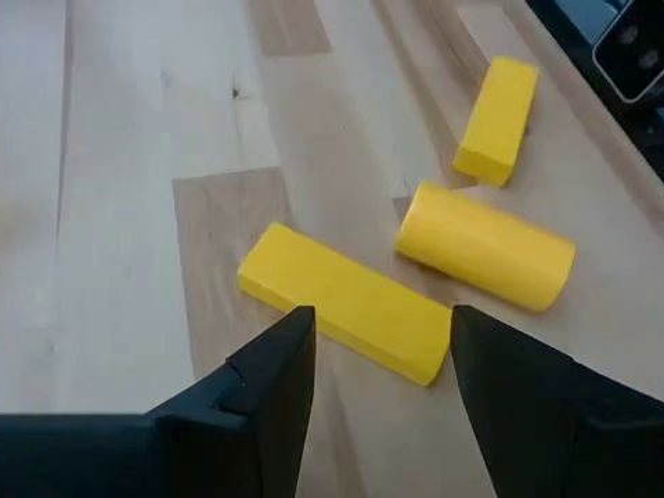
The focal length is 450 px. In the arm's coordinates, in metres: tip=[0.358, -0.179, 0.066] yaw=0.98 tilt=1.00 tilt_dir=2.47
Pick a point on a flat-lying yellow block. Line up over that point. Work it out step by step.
Flat-lying yellow block: pixel (343, 303)
Going straight down, the gripper lands at: (352, 401)
Offset right in the picture ≈ -0.006 m
Offset up in the picture ≈ 0.027 m
Picture right, in the arm's axes = (cos(yaw), sin(yaw)) = (cos(0.98), sin(0.98)) = (0.557, 0.830)
Picture up, in the arm's axes = (-sin(yaw), cos(yaw)) = (-0.830, 0.557)
Move = offset right × picture right + offset up × picture up = -0.006 × (0.557, 0.830) + 0.027 × (-0.830, 0.557) = (-0.026, 0.010) m
New position = tip + move = (0.358, -0.179) + (-0.026, 0.010) = (0.332, -0.169) m
Length of the move = √((-0.026)² + 0.010²) = 0.028 m
Already lined up (within 0.02 m)? 0.028 ≥ 0.02, so no
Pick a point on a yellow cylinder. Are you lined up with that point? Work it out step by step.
Yellow cylinder: pixel (487, 246)
Going straight down, the gripper lands at: (352, 401)
Offset right in the picture ≈ 0.043 m
Offset up in the picture ≈ 0.046 m
Picture right, in the arm's axes = (cos(yaw), sin(yaw)) = (cos(0.98), sin(0.98)) = (0.557, 0.830)
Picture up, in the arm's axes = (-sin(yaw), cos(yaw)) = (-0.830, 0.557)
Move = offset right × picture right + offset up × picture up = 0.043 × (0.557, 0.830) + 0.046 × (-0.830, 0.557) = (-0.014, 0.061) m
New position = tip + move = (0.358, -0.179) + (-0.014, 0.061) = (0.344, -0.118) m
Length of the move = √((-0.014)² + 0.061²) = 0.063 m
Lined up (within 0.02 m)? 0.063 ≥ 0.02, so no
